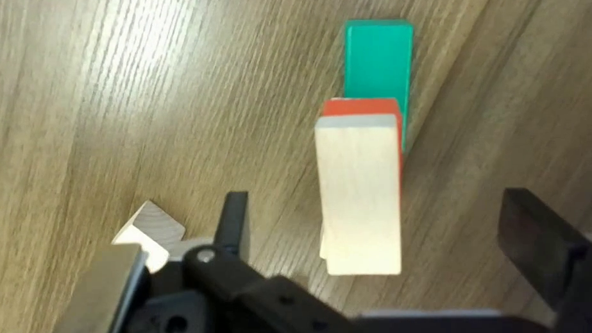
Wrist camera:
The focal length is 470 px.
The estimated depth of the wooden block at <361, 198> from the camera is nineteen centimetres.
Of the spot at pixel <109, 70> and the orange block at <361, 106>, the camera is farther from the spot at pixel <109, 70>.
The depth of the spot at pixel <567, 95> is twenty-four centimetres.
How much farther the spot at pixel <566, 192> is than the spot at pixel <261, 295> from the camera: sixteen centimetres.
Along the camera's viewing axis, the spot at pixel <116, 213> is twenty-eight centimetres out.
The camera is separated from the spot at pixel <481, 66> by twenty-three centimetres.
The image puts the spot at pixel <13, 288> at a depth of thirty-one centimetres.
